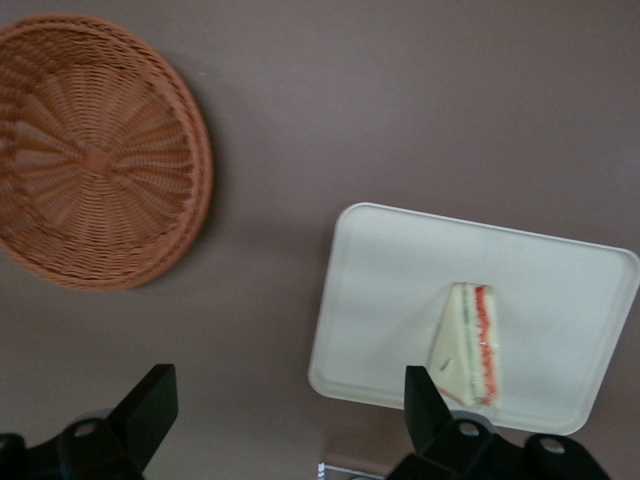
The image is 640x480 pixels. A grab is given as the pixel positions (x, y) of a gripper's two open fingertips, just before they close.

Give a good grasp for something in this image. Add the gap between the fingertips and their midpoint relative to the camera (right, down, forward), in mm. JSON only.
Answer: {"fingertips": [[437, 379], [506, 393]], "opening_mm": 81, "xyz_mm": [169, 160, 438]}

